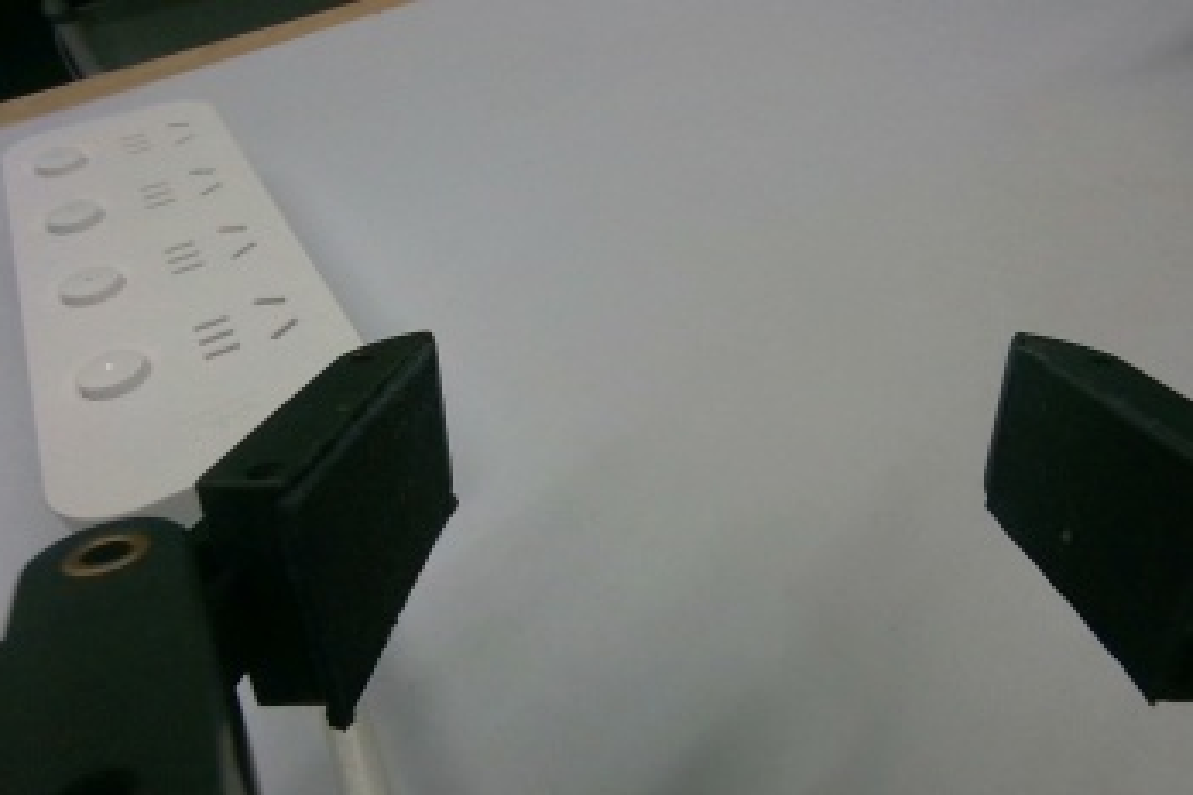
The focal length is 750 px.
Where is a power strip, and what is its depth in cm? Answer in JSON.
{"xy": [186, 323], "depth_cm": 18.3}
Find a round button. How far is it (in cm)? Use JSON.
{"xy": [114, 371], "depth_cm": 16.7}
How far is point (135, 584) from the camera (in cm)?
6.4
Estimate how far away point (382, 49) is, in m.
0.41
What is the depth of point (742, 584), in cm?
16.1
